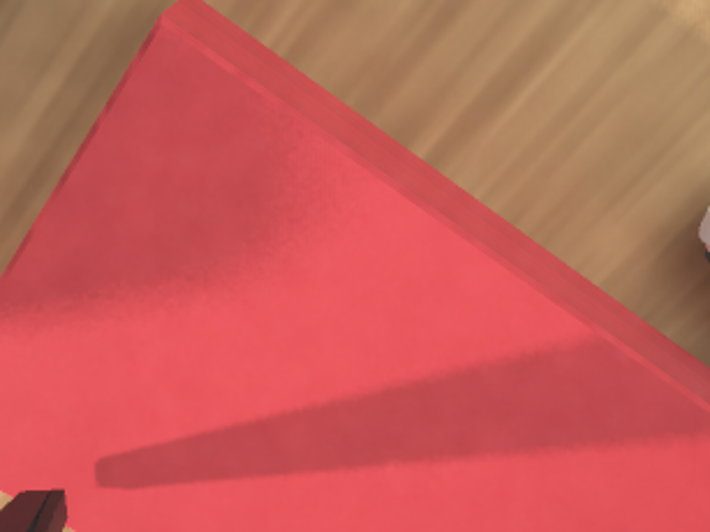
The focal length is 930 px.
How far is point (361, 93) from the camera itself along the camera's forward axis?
0.14 metres

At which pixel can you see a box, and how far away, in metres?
[341,394], 0.125 metres

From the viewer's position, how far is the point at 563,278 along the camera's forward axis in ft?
0.45

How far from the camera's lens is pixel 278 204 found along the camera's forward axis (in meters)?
0.12

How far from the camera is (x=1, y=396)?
0.12 metres

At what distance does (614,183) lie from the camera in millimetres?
147

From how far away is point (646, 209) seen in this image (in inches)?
5.84
